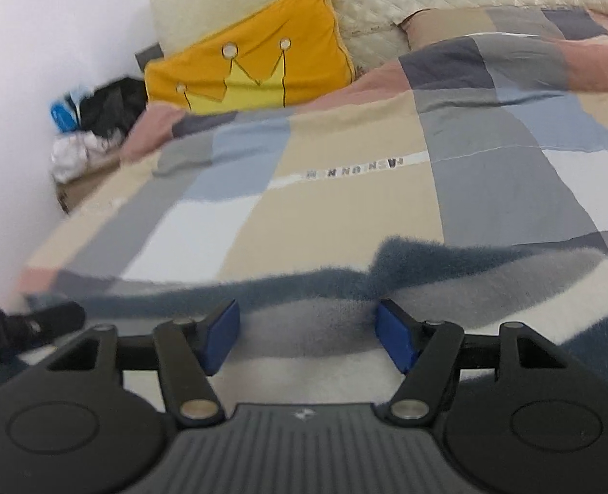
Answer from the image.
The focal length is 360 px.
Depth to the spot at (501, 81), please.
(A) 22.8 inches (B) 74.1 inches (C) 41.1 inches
(A)
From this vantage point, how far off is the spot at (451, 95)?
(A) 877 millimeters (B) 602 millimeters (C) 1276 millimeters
(B)
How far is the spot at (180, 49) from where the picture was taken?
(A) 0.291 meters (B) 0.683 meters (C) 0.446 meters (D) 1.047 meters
(D)
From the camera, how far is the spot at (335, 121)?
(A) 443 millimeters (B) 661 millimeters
(B)
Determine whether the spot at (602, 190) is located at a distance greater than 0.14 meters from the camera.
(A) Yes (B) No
(A)
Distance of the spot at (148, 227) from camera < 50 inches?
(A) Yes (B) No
(A)
